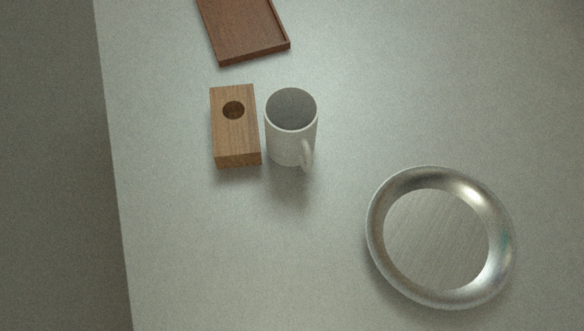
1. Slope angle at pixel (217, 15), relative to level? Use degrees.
0°
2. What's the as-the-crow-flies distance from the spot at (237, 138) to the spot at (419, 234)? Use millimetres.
300 mm
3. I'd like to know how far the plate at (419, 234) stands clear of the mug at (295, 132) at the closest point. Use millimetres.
94 mm
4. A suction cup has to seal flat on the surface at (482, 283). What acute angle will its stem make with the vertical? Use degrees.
29°
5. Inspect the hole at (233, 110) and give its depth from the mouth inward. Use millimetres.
29 mm
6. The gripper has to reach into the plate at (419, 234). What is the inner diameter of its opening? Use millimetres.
205 mm
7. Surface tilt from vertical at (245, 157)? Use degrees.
1°
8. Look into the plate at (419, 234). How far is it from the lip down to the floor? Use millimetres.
23 mm
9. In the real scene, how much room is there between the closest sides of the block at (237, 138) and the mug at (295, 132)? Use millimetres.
9 mm
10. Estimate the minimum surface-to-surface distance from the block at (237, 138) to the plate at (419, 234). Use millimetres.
173 mm
